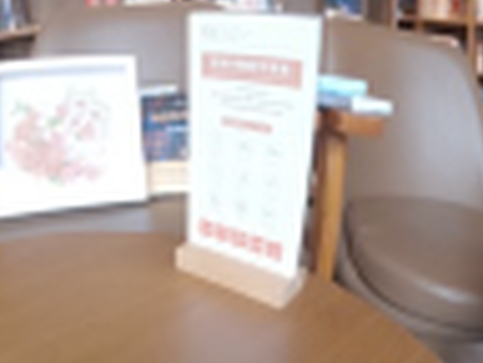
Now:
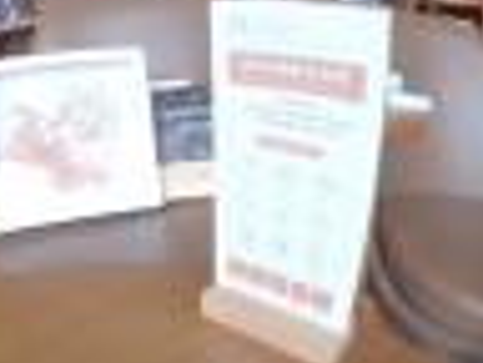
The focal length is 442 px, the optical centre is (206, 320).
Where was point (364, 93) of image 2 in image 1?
[301, 79]
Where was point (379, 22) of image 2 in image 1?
[313, 26]
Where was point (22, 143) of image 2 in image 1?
[22, 138]
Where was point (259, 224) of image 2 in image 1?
[223, 189]
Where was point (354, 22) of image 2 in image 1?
[295, 27]
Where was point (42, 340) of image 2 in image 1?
[41, 285]
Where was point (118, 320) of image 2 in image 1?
[106, 271]
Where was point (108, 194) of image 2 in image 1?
[98, 187]
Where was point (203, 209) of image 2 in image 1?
[185, 202]
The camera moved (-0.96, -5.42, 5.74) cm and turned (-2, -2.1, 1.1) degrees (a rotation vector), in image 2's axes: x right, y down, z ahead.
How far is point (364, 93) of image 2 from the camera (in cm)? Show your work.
In image 1: (301, 79)
Lens distortion: too large to triangulate
Depth by eye ≈ 18.7 cm
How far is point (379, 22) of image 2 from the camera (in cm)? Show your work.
In image 1: (313, 26)
Lens distortion: too large to triangulate
Depth by eye ≈ 16.1 cm
